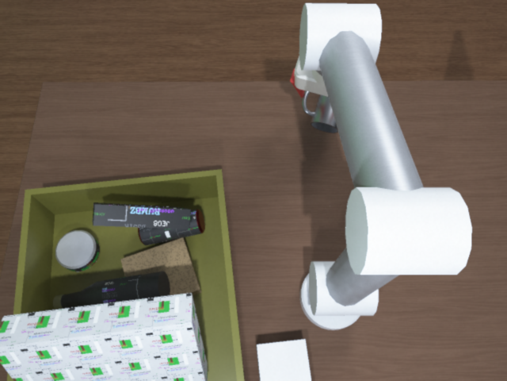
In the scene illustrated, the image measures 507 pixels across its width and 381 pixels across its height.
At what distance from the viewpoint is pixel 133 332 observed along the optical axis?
62.5cm

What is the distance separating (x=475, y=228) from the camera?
970 mm

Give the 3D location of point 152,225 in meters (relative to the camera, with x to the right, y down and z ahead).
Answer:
(-0.183, 0.062, 0.763)

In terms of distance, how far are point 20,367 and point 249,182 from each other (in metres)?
0.58

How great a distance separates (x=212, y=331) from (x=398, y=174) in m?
0.55

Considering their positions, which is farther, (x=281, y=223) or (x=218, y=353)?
(x=281, y=223)

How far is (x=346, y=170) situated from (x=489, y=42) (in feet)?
4.85

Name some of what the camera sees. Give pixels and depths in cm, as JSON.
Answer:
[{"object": "can", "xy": [77, 251], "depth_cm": 89.2}]

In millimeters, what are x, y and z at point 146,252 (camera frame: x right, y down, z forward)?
(-225, 130, 892)

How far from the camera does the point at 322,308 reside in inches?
29.74

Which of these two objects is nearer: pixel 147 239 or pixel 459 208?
pixel 459 208

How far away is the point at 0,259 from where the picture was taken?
154.8 centimetres

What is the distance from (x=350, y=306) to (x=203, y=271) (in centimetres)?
32.5

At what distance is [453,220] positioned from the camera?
0.44 meters

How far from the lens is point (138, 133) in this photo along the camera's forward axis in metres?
1.05

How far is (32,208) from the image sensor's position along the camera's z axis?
0.85 metres

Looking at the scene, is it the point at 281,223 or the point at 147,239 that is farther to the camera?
the point at 281,223

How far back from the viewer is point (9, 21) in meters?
2.00
